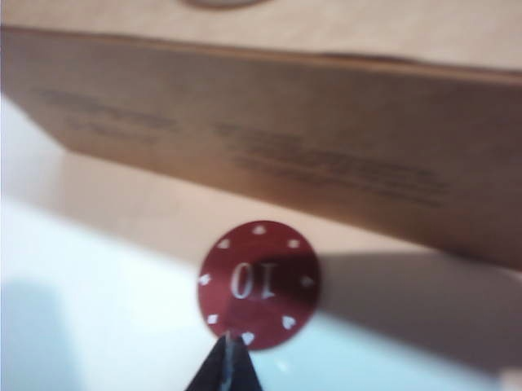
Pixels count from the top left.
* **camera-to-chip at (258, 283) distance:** 4 inches
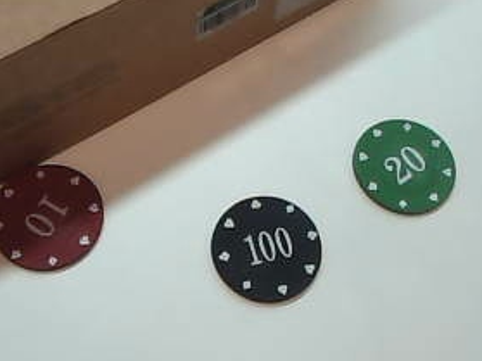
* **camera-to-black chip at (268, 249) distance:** 11 inches
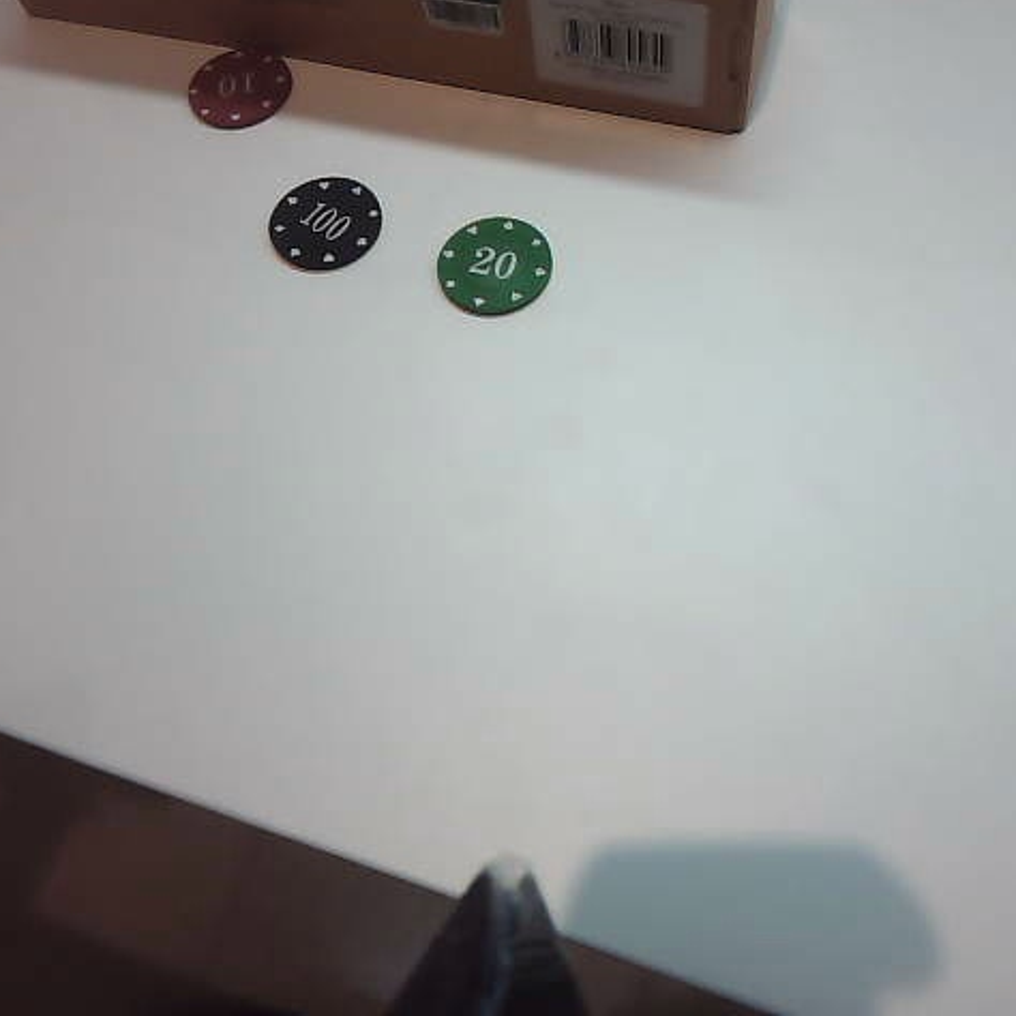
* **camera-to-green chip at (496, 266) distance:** 13 inches
